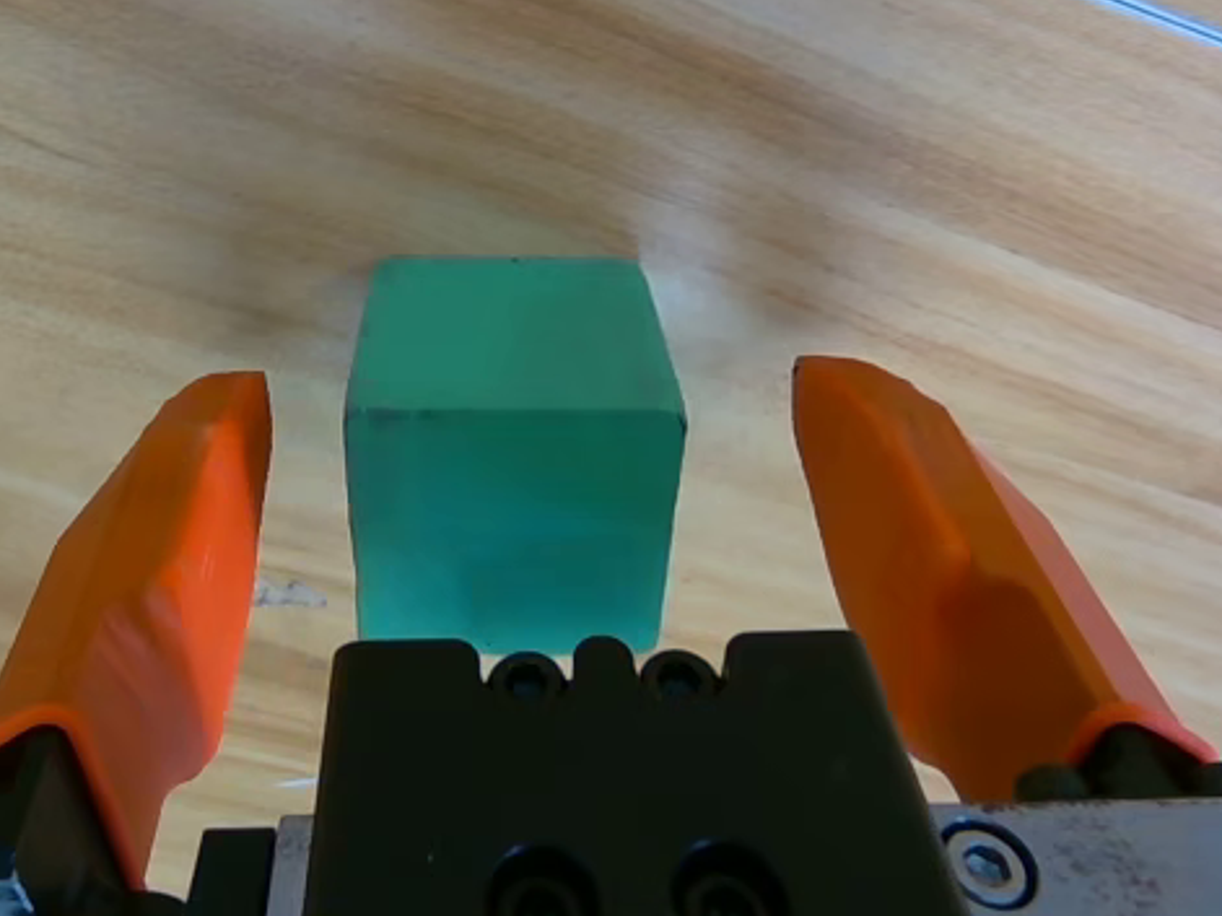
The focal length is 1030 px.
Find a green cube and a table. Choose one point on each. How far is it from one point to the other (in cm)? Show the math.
Green cube: pixel (517, 468), depth ≈ 11.9 cm
Table: pixel (35, 27), depth ≈ 13.6 cm
Offset across the image ≈ 8.5 cm
Depth offset = 13.6 - 11.9 = 1.7 cm
Distance = √(offset across the image² + depth offset²) = √(8.5² + 1.7²) = 8.7 cm
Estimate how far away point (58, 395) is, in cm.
16.6
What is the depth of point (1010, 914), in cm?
6.8
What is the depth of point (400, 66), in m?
0.138
